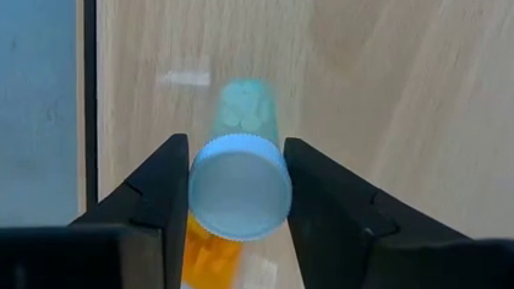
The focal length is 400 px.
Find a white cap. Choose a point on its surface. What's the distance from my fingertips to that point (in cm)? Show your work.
Where the fingertips would meet: at (243, 158), depth ≈ 11.0 cm
White cap: at (240, 178), depth ≈ 9.2 cm
Forward = object depth − fingertip depth = 9.2 − 11.0 = -1.8 cm
Right of the fingertips ≈ -0.2 cm
Down from the fingertips ≈ 0.1 cm
Total distance = √(forward² + right² + down²) = √((-1.8)² + (-0.2)² + 0.1²) = 1.8 cm
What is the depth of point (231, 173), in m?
0.09
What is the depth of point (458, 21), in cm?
14.1
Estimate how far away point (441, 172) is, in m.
0.15
